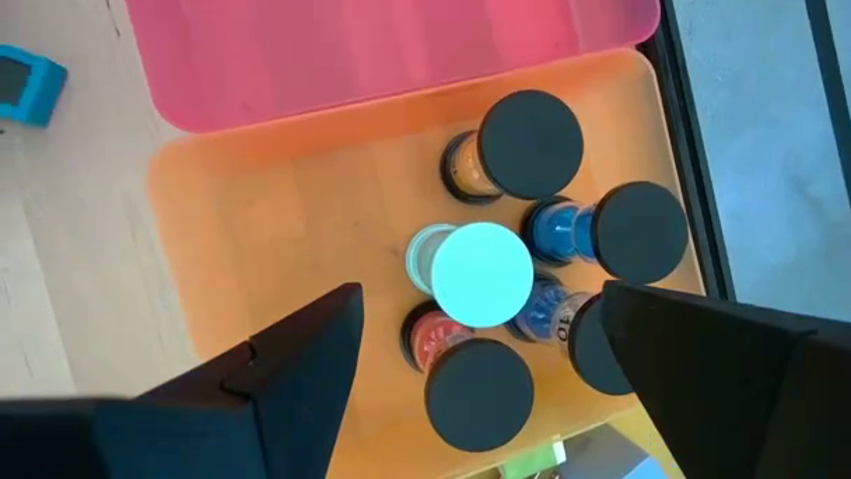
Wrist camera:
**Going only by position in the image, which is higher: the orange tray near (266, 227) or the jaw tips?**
The orange tray near (266, 227).

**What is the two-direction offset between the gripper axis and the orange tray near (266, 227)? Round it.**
Left: 0.12 m, then down: 0.04 m.

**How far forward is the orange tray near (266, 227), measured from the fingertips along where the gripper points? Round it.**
About 0.15 m.

